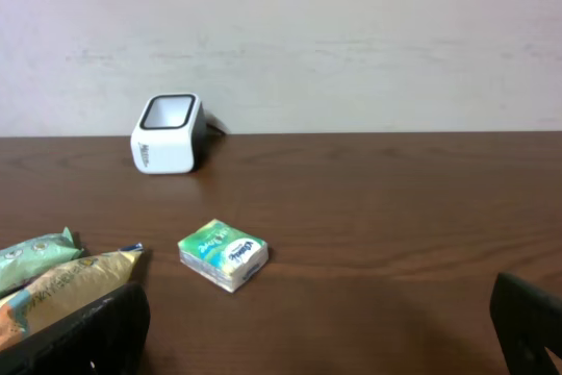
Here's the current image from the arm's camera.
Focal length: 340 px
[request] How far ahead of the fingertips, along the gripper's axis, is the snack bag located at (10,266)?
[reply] about 16.4 centimetres
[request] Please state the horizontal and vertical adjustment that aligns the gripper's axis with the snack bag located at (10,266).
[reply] left 26.6 centimetres, down 11.5 centimetres
